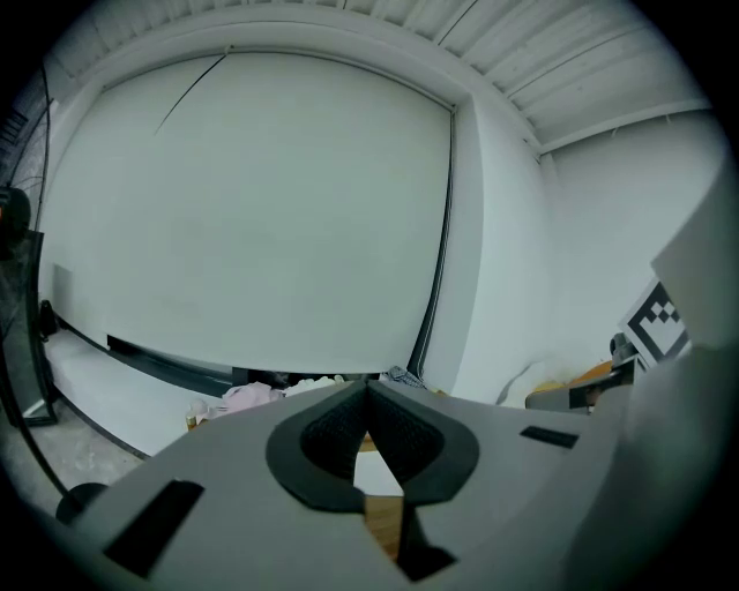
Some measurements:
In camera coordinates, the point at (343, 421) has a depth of eight centimetres.
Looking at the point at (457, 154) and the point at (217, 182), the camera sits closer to the point at (217, 182).
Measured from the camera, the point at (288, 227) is sixty-three centimetres away.
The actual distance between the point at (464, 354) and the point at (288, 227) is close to ninety centimetres.
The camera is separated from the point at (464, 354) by sixty-seven centimetres.
